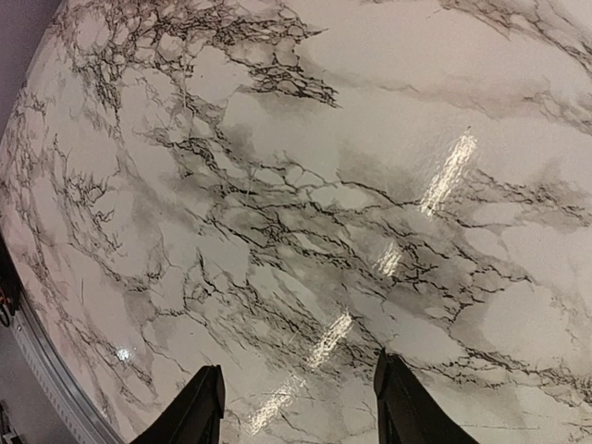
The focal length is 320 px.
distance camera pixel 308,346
It's about 0.184 m away.
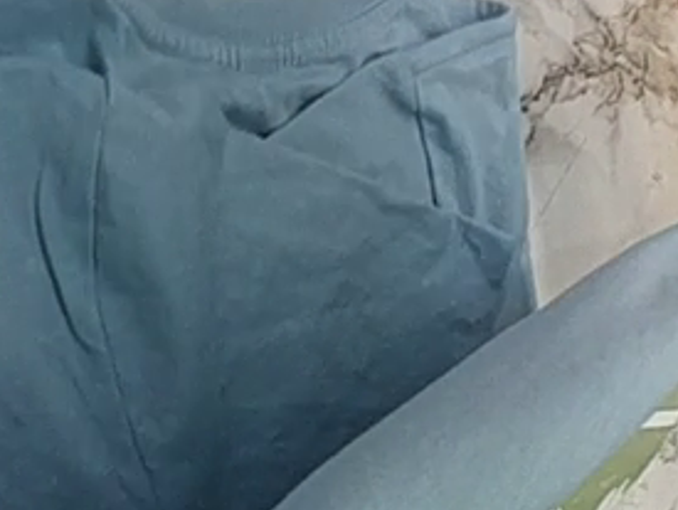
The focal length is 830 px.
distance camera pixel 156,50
It's about 0.248 m away.
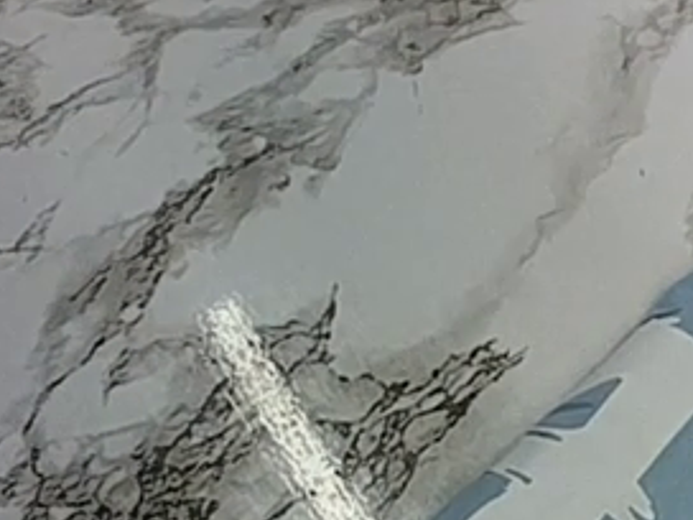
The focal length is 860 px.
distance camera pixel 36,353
It's about 0.240 m away.
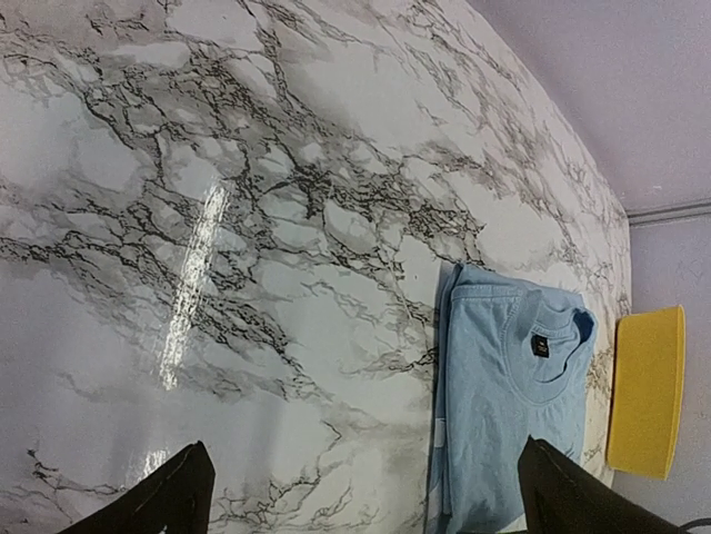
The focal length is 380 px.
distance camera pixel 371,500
It's about 0.205 m away.
